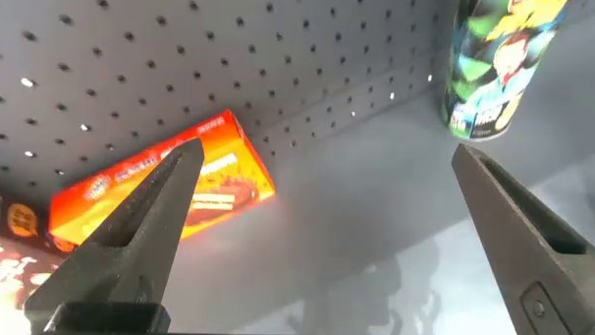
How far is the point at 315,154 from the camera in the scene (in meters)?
0.37

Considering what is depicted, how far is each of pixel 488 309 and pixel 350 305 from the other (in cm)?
10.8

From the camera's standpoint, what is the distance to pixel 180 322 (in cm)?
29.7

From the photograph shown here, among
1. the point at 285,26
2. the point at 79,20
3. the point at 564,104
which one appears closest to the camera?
the point at 79,20

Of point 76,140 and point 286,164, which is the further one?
point 286,164

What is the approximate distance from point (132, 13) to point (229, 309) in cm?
25.3

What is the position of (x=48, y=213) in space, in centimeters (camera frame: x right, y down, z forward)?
(-24.3, 4.5, 31.2)

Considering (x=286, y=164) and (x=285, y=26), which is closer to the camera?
(x=285, y=26)

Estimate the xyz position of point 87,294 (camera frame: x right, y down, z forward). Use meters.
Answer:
(-0.042, 0.025, 0.063)

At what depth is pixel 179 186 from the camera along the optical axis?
0.323ft

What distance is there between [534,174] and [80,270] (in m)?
0.35

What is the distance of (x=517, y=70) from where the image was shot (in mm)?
264

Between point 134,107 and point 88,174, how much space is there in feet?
0.29

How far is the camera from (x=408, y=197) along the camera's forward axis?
1.028 ft

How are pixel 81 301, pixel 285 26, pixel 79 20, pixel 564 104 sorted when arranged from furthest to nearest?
pixel 564 104 > pixel 285 26 > pixel 79 20 > pixel 81 301

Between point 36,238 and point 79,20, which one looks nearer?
point 79,20

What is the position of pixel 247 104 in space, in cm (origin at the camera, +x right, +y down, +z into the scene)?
(-4.8, -6.1, 31.5)

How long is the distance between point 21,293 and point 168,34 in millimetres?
289

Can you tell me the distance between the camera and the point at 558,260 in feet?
0.23

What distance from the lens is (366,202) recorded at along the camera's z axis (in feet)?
1.05

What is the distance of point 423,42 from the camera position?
0.33 metres

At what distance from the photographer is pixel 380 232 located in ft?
0.99

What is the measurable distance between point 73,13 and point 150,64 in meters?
0.06
